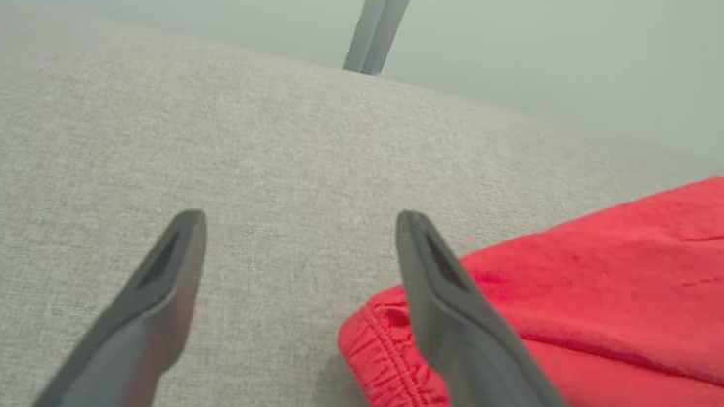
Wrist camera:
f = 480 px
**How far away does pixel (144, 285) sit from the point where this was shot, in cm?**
approximately 7.9 cm

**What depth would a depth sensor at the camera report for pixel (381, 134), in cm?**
approximately 37.2 cm

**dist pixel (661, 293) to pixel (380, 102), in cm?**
approximately 26.6 cm

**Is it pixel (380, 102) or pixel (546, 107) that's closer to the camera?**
pixel (380, 102)

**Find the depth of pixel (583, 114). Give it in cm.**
approximately 95.4 cm

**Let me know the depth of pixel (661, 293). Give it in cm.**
approximately 22.3 cm

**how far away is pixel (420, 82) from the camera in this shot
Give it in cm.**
approximately 85.9 cm

